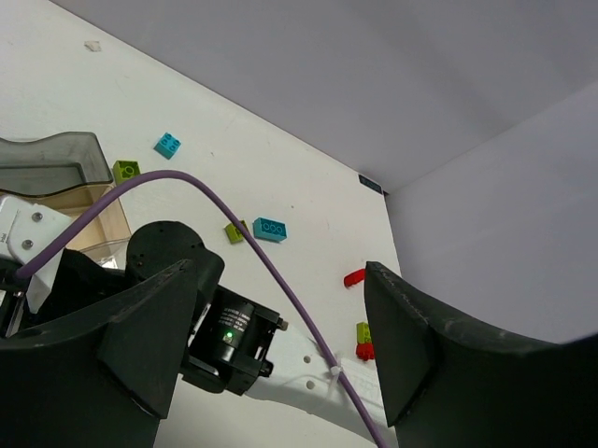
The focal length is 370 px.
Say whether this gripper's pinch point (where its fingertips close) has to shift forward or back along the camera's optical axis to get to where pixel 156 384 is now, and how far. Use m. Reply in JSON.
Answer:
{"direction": "back", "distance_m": 0.042}

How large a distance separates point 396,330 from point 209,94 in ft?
2.499

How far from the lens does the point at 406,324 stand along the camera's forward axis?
0.303 feet

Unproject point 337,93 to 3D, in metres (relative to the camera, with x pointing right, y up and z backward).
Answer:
(0.102, 0.297, -0.812)

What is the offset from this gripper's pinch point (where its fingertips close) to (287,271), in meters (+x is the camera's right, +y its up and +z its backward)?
(-0.004, -0.068, -0.564)

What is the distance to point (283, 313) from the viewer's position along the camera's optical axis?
665 millimetres

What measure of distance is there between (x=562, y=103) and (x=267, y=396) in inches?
37.99

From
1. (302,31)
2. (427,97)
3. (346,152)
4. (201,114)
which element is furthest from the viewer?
(346,152)

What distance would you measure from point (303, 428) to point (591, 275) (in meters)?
0.652

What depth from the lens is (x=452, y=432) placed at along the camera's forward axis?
7.1 cm

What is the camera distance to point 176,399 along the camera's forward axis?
48.1cm

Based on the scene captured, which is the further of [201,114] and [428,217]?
[428,217]

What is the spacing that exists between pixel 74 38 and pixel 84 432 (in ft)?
2.326

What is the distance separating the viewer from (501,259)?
2.872 feet

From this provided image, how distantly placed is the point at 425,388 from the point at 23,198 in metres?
0.479

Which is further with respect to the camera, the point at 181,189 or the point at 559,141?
the point at 559,141

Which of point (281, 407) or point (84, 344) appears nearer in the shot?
point (84, 344)

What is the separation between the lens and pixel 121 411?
3.40 inches

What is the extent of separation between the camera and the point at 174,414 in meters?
0.472

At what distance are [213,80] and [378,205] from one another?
57.2 cm

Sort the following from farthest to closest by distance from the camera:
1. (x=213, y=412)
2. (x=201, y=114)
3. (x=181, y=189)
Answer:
(x=201, y=114) → (x=181, y=189) → (x=213, y=412)

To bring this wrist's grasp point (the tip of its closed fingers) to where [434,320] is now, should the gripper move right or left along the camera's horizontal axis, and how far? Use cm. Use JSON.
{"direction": "right", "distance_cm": 3.8}

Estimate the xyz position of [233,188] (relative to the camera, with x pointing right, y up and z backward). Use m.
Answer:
(-0.113, 0.076, -0.705)

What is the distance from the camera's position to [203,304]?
0.264 m

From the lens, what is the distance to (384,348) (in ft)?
0.377

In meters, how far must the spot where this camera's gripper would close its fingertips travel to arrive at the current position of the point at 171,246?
0.147

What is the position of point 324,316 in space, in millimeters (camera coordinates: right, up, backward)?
(65, -178, -732)
